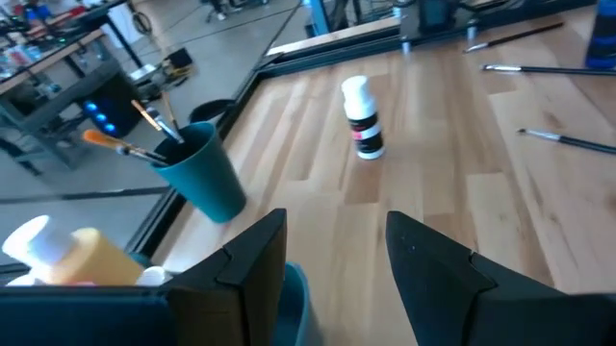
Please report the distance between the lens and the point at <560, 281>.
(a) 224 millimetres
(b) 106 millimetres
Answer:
(a) 224 millimetres
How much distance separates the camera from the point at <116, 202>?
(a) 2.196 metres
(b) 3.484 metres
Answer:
(a) 2.196 metres
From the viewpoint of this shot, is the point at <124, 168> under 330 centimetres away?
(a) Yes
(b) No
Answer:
(a) Yes
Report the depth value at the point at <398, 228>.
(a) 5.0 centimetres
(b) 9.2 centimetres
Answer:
(b) 9.2 centimetres
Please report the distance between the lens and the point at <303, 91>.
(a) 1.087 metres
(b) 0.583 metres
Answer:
(b) 0.583 metres
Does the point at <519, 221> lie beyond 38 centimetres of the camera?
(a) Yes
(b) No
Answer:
(b) No
